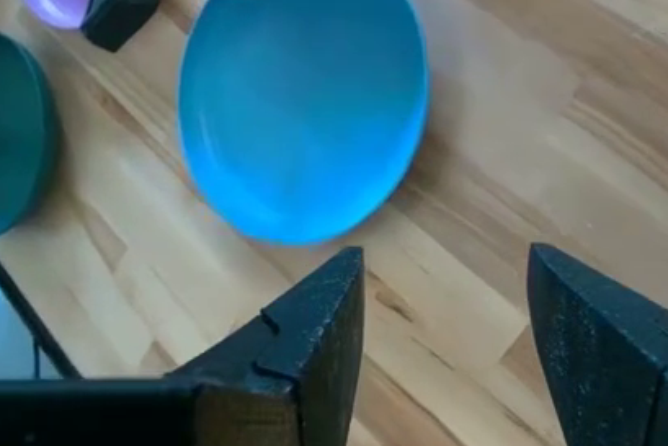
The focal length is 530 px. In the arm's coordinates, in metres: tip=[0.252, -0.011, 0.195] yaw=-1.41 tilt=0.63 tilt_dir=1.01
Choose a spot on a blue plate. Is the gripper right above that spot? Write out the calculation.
Blue plate: at (306, 80)
Where the gripper would land: (597, 224)
Error right in the picture ≈ -0.189 m
Error up in the picture ≈ 0.097 m
Picture right, in the arm's axes = (cos(yaw), sin(yaw)) = (cos(-1.41), sin(-1.41)) = (0.160, -0.987)
Picture up, in the arm's axes = (-sin(yaw), cos(yaw)) = (0.987, 0.160)
Move = error right × picture right + error up × picture up = -0.189 × (0.160, -0.987) + 0.097 × (0.987, 0.160) = (0.065, 0.202) m
Goal = tip + move = (0.252, -0.011) + (0.065, 0.202) = (0.317, 0.191) m
Distance to move = √(0.065² + 0.202²) = 0.212 m
Lined up (within 0.02 m)? 0.212 ≥ 0.02, so no
